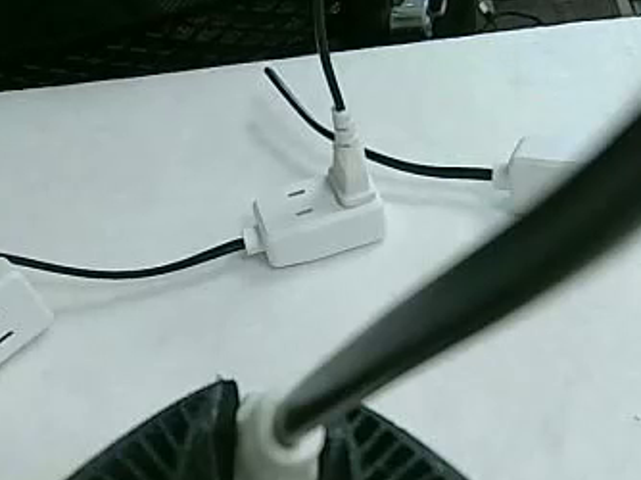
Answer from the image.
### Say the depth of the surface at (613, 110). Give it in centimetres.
35.2 centimetres.

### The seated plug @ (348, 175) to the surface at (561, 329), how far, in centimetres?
8.9 centimetres.

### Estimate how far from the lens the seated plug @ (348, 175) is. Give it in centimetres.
31.0 centimetres.

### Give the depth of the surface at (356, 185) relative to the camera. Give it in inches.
12.3 inches.

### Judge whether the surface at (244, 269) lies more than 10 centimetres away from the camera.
Yes.

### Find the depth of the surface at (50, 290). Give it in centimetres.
34.6 centimetres.

